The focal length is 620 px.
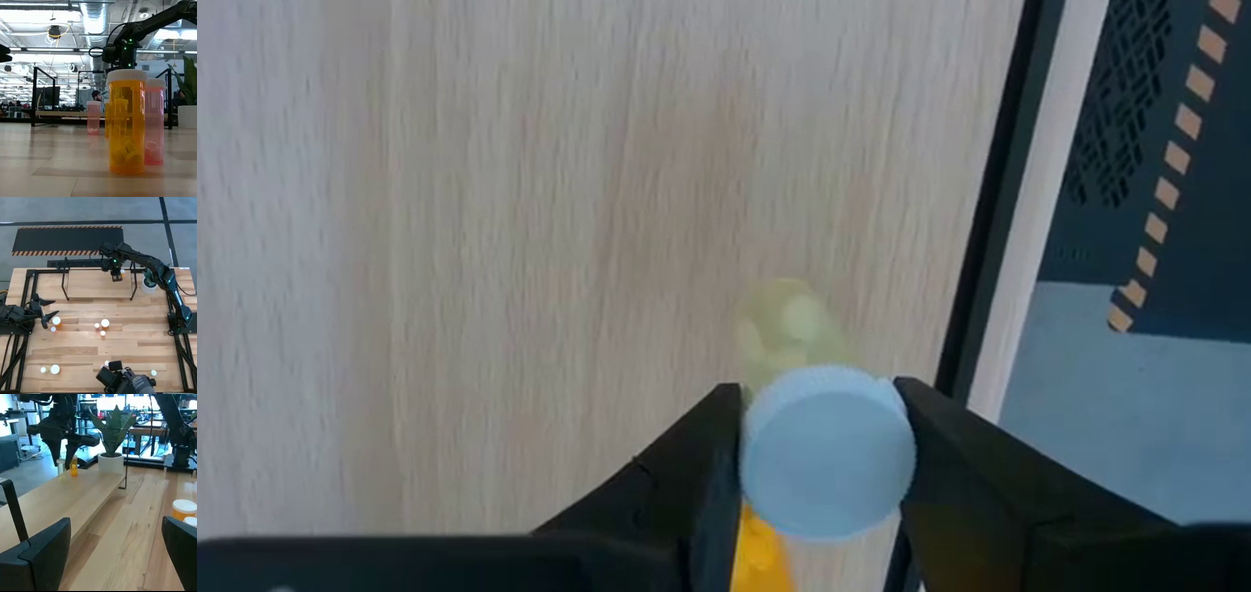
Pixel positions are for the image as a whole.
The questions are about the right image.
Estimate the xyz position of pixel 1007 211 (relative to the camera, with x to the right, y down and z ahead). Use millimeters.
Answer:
(70, -21, 147)

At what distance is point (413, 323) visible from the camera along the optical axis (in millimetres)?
137

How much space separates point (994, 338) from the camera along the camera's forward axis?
0.527ft

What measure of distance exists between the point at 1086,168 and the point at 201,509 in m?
0.54

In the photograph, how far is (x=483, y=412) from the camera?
0.14m

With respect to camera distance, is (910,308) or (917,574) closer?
(910,308)

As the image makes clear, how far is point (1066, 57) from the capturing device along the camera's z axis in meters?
0.14

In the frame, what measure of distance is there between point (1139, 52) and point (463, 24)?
1.670 ft

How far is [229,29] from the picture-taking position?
0.12m

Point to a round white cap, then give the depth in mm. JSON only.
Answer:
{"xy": [825, 455], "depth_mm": 83}

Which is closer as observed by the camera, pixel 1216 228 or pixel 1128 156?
pixel 1128 156

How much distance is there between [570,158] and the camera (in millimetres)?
130

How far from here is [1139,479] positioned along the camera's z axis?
4.057 feet

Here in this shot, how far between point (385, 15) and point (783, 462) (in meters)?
0.11

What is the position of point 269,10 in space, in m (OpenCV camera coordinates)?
(-0.085, -0.054, 0.118)

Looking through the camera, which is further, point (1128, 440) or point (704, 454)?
point (1128, 440)

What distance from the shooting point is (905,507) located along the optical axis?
0.09m

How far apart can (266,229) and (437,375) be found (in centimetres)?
4.4
